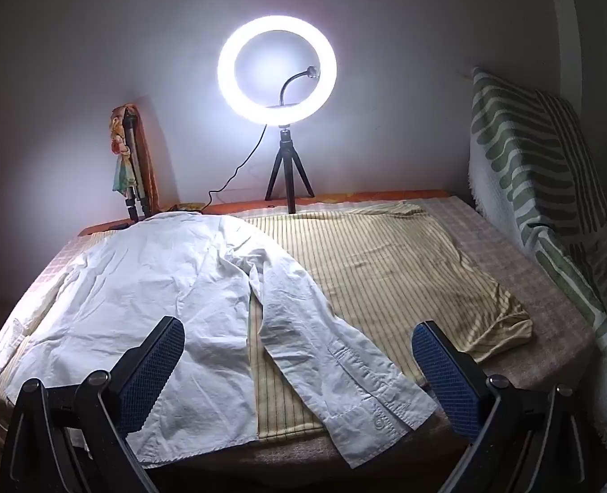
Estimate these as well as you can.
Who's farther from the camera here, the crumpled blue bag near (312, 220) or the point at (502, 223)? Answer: No crumpled blue bag in this image
